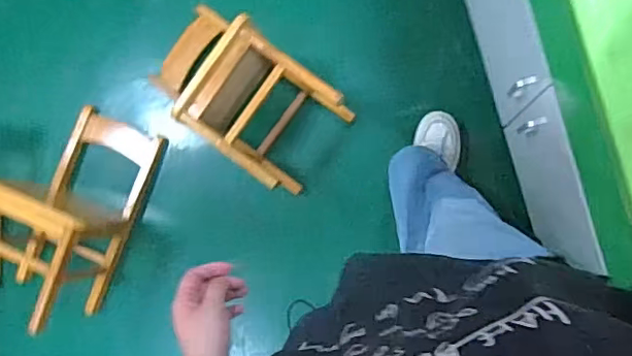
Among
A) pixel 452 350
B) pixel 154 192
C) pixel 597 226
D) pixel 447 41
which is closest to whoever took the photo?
pixel 452 350

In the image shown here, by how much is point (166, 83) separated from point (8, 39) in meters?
0.587

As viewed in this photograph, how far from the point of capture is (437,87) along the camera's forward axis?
1.480 metres

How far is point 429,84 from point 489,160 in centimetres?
24.5

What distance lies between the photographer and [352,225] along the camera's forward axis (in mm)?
1612

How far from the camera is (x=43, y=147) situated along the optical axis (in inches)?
72.65

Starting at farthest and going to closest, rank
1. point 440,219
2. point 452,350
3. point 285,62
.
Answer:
point 285,62, point 440,219, point 452,350

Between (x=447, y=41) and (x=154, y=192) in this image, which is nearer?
(x=447, y=41)

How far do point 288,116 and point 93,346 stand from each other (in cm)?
88.3

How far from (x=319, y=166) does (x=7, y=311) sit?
1.007m

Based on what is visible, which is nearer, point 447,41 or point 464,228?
point 464,228

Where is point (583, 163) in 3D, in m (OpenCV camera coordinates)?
(0.368, -0.018, 0.805)

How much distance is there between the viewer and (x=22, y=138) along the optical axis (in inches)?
72.44

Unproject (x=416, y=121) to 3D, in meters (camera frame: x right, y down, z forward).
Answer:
(0.259, -0.143, 1.514)

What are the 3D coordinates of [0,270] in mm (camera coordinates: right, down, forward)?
(-910, 270, 1649)

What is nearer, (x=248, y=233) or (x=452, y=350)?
(x=452, y=350)

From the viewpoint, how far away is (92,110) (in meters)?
1.638

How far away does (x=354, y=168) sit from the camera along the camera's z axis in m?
1.593

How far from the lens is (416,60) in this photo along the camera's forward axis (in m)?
1.503

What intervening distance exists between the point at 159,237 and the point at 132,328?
284 millimetres

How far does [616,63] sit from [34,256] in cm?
150.1

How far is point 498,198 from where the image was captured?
1.413m

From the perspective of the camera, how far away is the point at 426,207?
3.553ft
